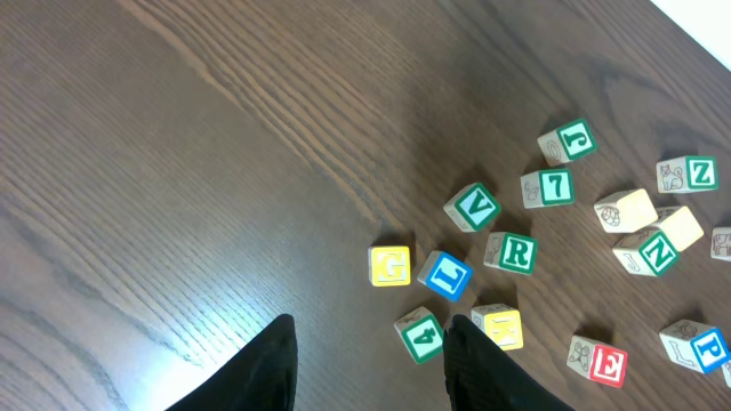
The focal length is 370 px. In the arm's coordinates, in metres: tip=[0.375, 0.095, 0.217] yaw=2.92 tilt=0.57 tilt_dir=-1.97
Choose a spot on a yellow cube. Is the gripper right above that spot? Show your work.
Yellow cube: pixel (390, 262)
Going straight down, the gripper lands at: (335, 272)
Offset right in the image: about 0.041 m
Offset up in the image: about 0.011 m
Image right, in the arm's axes = (cos(yaw), sin(yaw)) = (cos(2.92), sin(2.92)) = (-0.976, 0.220)
Image up, in the arm's axes = (-sin(yaw), cos(yaw)) = (-0.220, -0.976)
Move = offset right * image right + offset up * image up = 0.041 * (-0.976, 0.220) + 0.011 * (-0.220, -0.976) = (-0.042, -0.002) m
Goal = tip + move = (0.375, 0.095) + (-0.042, -0.002) = (0.333, 0.093) m
Distance to move = sqrt((-0.042)^2 + (-0.002)^2) = 0.042 m
Lined up (within 0.02 m)? 0.042 >= 0.02, so no
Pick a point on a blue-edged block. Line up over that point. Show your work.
Blue-edged block: pixel (446, 274)
Going straight down, the gripper lands at: (335, 272)
Offset right in the image: about 0.086 m
Offset up in the image: about 0.002 m
Image right, in the arm's axes = (cos(yaw), sin(yaw)) = (cos(2.92), sin(2.92)) = (-0.976, 0.220)
Image up, in the arm's axes = (-sin(yaw), cos(yaw)) = (-0.220, -0.976)
Move = offset right * image right + offset up * image up = 0.086 * (-0.976, 0.220) + 0.002 * (-0.220, -0.976) = (-0.084, 0.017) m
Goal = tip + move = (0.375, 0.095) + (-0.084, 0.017) = (0.291, 0.112) m
Distance to move = sqrt((-0.084)^2 + 0.017^2) = 0.086 m
Lined up before moving (within 0.02 m)? 0.086 >= 0.02, so no
